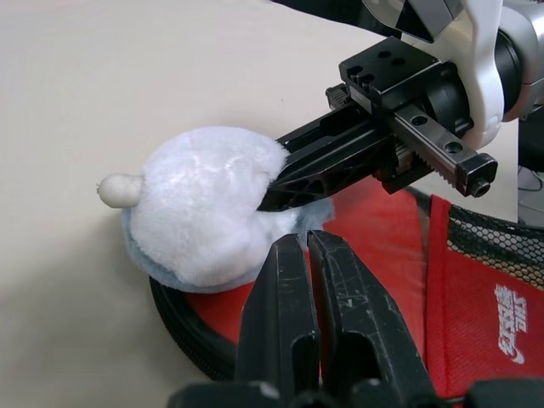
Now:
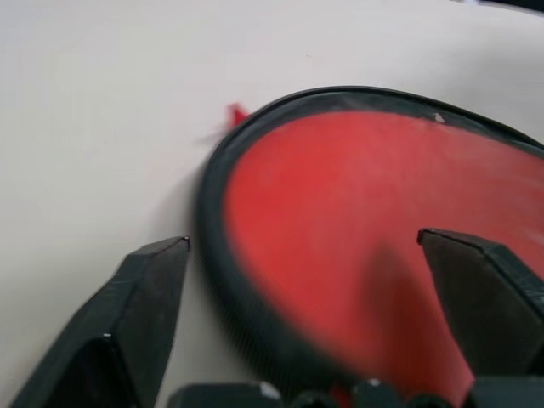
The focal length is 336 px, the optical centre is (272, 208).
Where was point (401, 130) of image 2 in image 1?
hidden
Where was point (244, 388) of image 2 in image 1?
on the gripper
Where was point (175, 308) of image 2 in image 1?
on the gripper
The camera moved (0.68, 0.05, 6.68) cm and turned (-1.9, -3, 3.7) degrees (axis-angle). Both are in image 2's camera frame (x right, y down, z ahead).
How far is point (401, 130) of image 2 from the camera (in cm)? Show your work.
In image 1: hidden, so can't triangulate
Estimated depth: about 18.2 cm
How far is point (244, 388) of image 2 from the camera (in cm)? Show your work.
In image 1: it moves with the camera, so can't triangulate
Estimated depth: about 5.2 cm
